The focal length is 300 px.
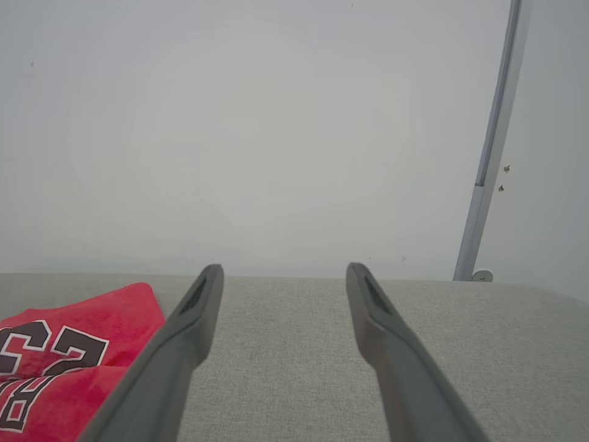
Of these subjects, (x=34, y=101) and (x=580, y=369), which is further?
(x=34, y=101)

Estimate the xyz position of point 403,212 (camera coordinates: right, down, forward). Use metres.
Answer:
(0.206, -0.015, 0.593)

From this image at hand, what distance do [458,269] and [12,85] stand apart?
915 mm

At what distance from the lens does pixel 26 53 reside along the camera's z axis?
0.474m

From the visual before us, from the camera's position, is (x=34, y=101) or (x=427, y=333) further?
(x=34, y=101)

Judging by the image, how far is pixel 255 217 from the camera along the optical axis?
59.2cm

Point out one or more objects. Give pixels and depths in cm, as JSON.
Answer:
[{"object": "pale wall", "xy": [254, 123], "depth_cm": 52.5}]

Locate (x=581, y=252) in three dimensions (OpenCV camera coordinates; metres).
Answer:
(0.612, 0.067, 0.667)

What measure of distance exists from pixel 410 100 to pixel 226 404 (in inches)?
19.87

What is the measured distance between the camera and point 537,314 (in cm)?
39.9

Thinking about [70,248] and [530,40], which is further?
[70,248]

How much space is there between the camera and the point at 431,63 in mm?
493

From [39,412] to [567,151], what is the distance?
2.784 feet

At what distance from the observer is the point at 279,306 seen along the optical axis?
40.4 cm

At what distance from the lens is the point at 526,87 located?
0.542 m

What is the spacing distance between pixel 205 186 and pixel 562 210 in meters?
0.711

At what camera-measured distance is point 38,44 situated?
0.470 meters

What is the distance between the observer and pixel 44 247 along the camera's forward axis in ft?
2.004
